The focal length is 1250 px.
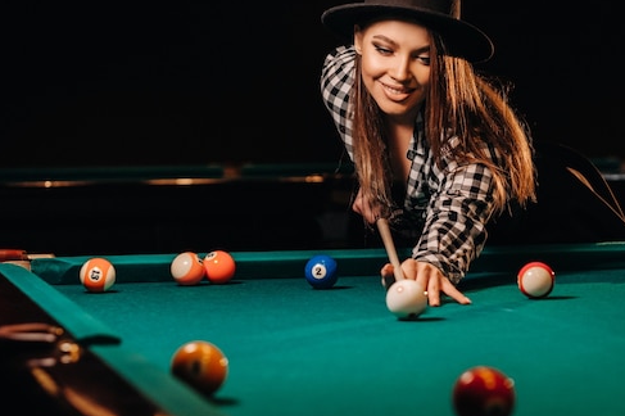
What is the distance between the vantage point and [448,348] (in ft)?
7.06

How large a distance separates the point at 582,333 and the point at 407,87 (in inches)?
44.0

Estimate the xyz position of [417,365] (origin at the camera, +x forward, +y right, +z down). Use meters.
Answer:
(2.00, 0.17, 0.25)

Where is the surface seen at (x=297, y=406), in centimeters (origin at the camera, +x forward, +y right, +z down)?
(168, -2, 27)

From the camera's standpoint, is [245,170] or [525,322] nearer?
[525,322]

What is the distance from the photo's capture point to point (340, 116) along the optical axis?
12.4 ft

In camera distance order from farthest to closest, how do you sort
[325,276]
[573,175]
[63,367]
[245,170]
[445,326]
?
[245,170] → [573,175] → [325,276] → [445,326] → [63,367]

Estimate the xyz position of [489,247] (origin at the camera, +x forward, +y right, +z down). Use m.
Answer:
(3.40, 0.48, 0.11)

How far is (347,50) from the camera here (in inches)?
159

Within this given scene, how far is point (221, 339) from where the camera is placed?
2236 millimetres

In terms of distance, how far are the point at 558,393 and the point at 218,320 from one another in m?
0.87

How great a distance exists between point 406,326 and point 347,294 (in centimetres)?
46

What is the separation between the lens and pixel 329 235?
571 centimetres

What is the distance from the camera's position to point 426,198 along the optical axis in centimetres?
358

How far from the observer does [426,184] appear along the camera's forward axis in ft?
11.5

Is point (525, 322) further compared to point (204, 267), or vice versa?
point (204, 267)

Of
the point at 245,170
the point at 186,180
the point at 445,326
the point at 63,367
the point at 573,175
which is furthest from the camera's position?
the point at 245,170

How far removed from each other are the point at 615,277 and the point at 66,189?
9.23ft

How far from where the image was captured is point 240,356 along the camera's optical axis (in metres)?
2.06

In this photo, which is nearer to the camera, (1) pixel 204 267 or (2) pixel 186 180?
(1) pixel 204 267

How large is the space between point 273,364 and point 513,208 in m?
2.03

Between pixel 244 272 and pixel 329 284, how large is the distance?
1.02 ft

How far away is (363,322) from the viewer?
96.1 inches
